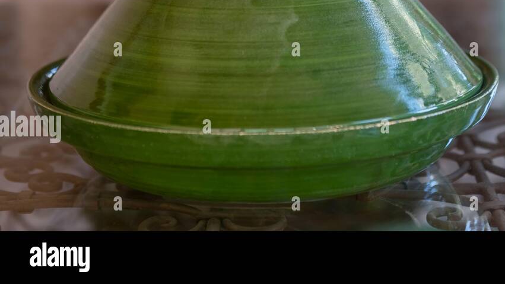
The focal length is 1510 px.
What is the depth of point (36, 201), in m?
0.989
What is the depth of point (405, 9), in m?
0.984
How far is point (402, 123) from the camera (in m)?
0.908
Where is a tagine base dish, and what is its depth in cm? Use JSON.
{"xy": [264, 150], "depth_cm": 88.2}
